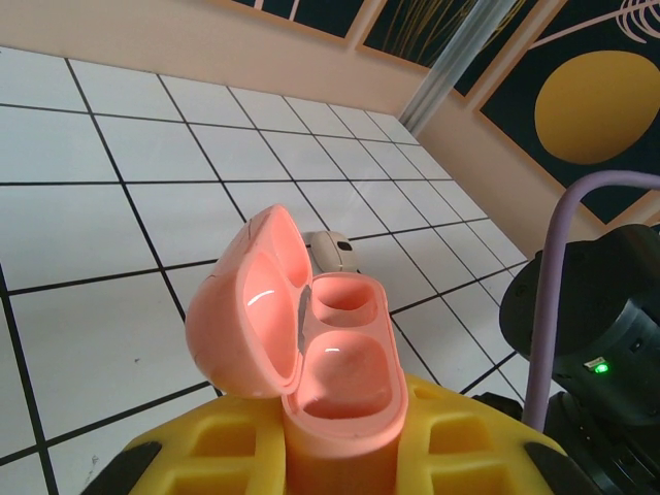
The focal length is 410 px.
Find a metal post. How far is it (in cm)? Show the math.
Location: (464, 67)
Edge pixels: (442, 51), (467, 69)
Size in the image = √((467 - 442)² + (69 - 51)²) = 31 px
True size ≈ 5.9 cm
Depth = focal length × true size / size in the image = 410 × 5.9 / 31 = 78.0 cm
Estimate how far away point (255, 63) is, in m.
0.579
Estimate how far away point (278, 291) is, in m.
0.077
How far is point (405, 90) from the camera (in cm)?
82.0
